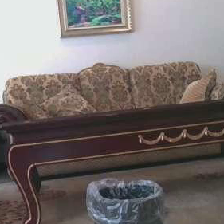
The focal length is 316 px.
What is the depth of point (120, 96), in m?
3.227
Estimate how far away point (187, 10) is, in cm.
351.7
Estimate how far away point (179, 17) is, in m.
3.516
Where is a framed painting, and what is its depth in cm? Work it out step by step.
Pixel: (93, 1)
Edge pixels: (57, 5), (131, 0)
Apparent size = √((131 - 57)² + (5 - 0)²) = 74 px
Physical size ≈ 81.2 cm
Distance from the camera = focal length · physical size / apparent size = 316 · 81.2 / 74 = 346.7 cm
